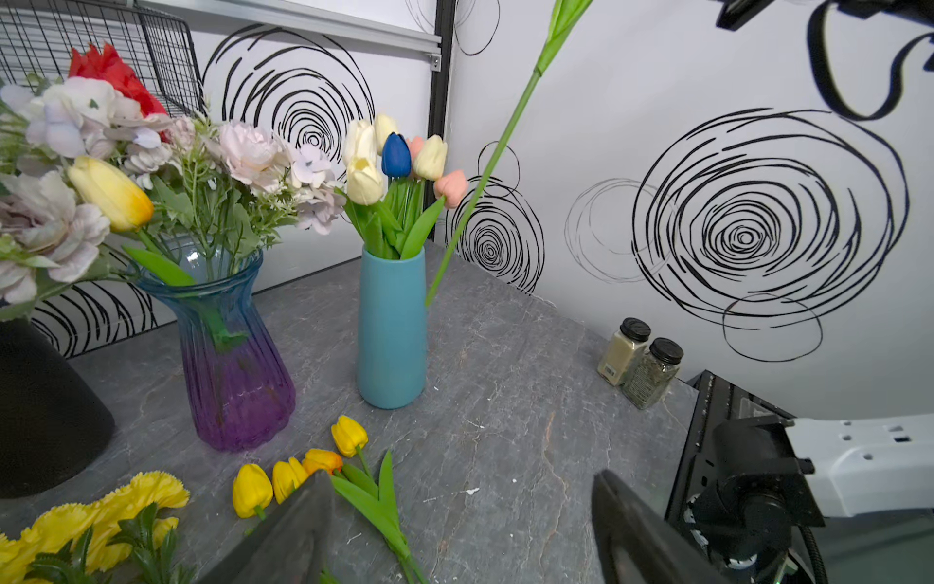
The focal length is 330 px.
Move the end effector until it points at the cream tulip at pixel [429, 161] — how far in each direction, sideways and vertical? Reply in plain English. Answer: Shift 0.037m to the left and 0.050m up.
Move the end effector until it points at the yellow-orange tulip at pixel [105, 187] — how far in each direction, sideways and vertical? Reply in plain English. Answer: Shift 0.237m to the left and 0.050m up.
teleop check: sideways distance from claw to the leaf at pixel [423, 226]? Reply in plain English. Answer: 0.045m to the left to line up with the leaf at pixel [423, 226].
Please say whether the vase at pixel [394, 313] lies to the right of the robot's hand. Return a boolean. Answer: false
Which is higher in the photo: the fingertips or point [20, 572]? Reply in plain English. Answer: In the photo, the fingertips appear higher than point [20, 572].
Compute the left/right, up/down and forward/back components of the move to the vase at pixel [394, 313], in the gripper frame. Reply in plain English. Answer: The TCP reaches the vase at pixel [394, 313] after a tool-frame translation of 0.081m to the left, 0.102m down and 0.269m forward.
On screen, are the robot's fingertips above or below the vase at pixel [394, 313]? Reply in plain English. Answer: In the picture, the robot's fingertips are below the vase at pixel [394, 313].
